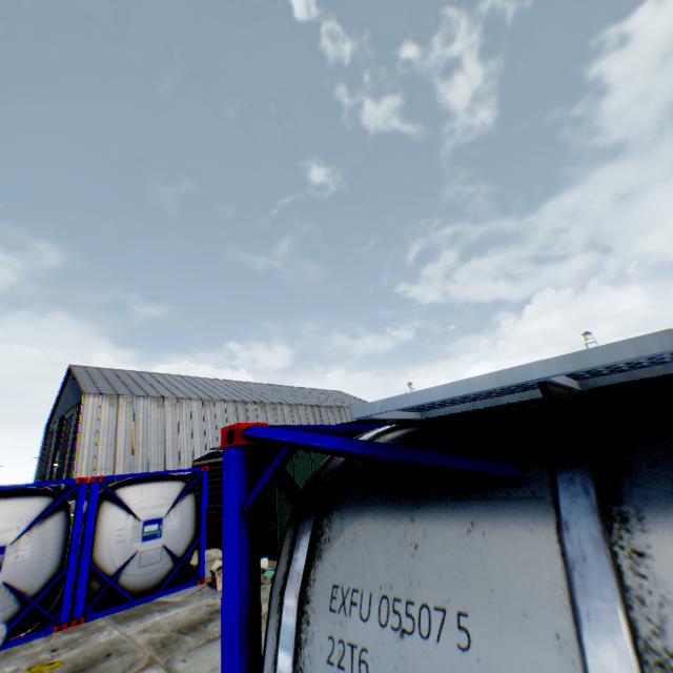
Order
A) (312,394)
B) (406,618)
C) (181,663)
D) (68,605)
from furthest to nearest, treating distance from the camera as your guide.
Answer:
(312,394) > (68,605) > (181,663) > (406,618)

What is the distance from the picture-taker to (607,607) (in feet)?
3.06

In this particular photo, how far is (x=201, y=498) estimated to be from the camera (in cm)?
1004

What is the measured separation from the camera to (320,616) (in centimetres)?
153

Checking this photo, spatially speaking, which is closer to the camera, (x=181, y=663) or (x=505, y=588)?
(x=505, y=588)

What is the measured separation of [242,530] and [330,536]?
0.56m

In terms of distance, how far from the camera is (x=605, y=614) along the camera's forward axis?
0.93 meters

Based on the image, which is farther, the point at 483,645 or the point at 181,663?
the point at 181,663

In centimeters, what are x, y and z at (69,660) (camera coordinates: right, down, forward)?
(-462, 562, 583)

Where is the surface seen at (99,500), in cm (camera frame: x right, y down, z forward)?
(-603, 416, 856)

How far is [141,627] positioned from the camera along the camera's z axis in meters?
6.88

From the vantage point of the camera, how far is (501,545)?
1185mm

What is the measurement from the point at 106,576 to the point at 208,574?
2.98 m

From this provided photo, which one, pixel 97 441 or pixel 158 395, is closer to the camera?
pixel 97 441

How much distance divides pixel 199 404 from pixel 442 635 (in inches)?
1668

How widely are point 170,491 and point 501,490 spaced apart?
1055 cm

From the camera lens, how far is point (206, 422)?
128ft

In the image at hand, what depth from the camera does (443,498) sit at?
1453 mm

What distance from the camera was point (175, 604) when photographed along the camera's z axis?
26.1 feet

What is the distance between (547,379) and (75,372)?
47.7 m

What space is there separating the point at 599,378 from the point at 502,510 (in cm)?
76

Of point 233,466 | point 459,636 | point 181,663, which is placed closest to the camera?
point 459,636

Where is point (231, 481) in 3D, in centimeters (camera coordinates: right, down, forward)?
(-64, 88, 206)
